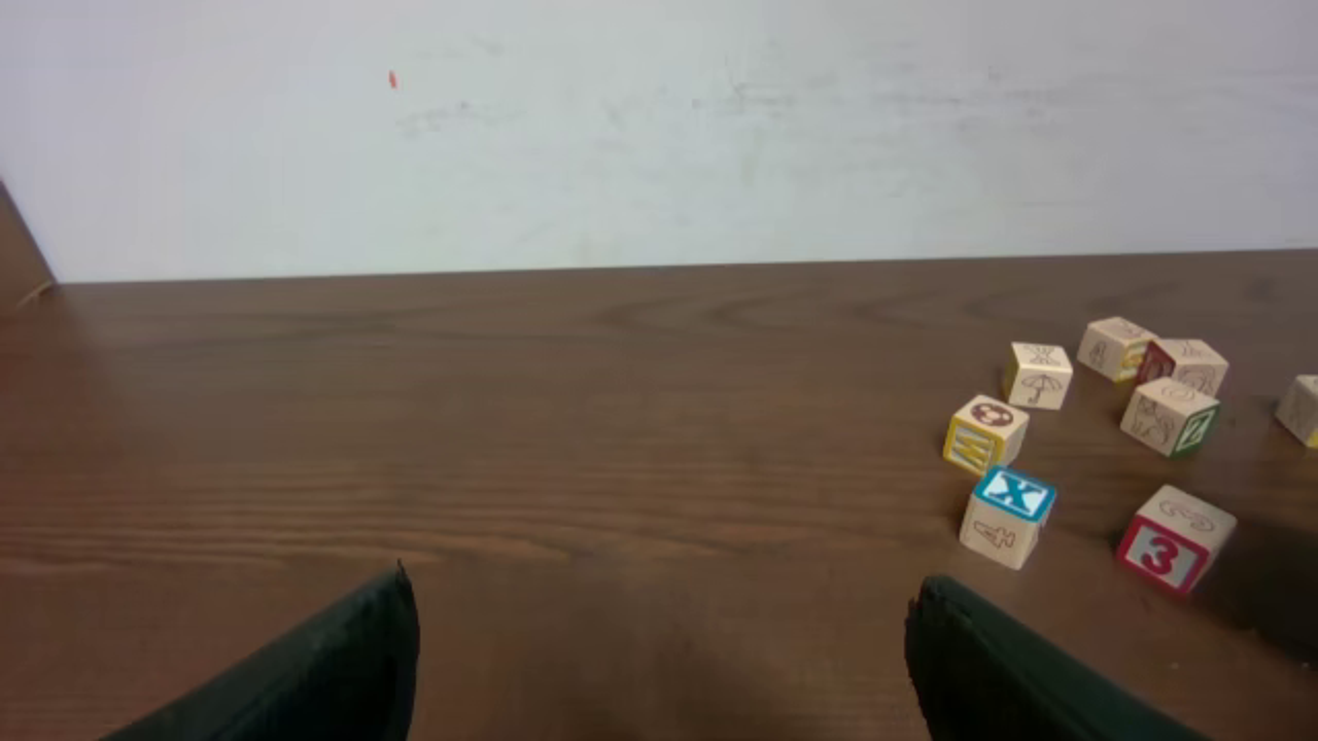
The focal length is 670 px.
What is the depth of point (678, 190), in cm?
57.2
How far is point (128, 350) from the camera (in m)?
0.504
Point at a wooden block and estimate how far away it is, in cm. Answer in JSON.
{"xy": [1010, 507], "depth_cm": 29.5}
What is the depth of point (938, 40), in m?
0.513
